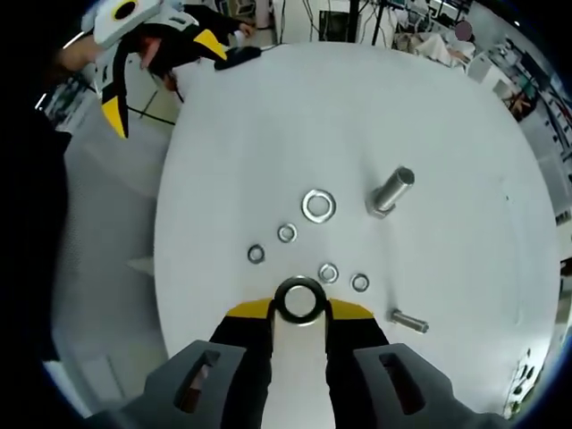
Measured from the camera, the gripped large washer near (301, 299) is 7 inches away.
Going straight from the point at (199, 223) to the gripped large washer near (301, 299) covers 5 inches.
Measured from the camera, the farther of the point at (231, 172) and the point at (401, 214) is the point at (231, 172).
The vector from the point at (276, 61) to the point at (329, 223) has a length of 14 inches.
